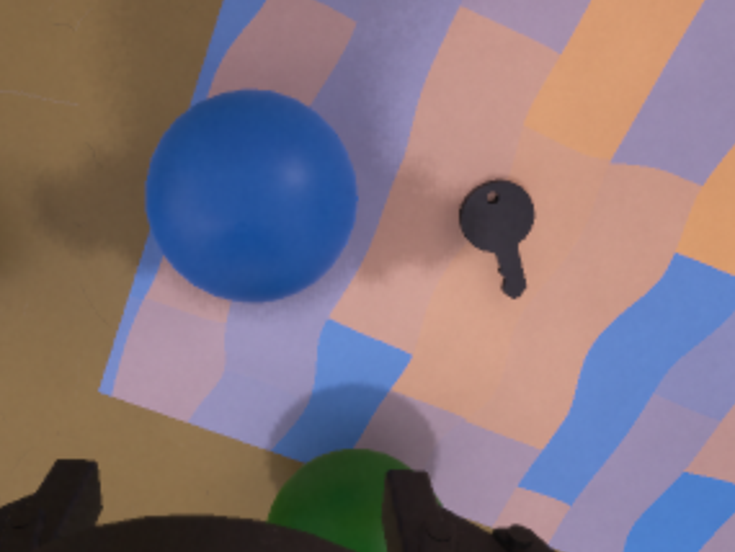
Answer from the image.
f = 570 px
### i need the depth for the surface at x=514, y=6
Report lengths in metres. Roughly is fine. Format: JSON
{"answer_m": 0.17}

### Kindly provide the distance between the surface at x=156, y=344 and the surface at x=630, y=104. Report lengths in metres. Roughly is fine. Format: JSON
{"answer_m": 0.17}

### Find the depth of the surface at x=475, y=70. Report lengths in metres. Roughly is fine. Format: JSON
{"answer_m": 0.17}

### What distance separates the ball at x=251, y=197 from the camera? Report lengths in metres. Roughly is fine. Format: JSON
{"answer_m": 0.12}

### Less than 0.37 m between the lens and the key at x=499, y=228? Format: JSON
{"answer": true}

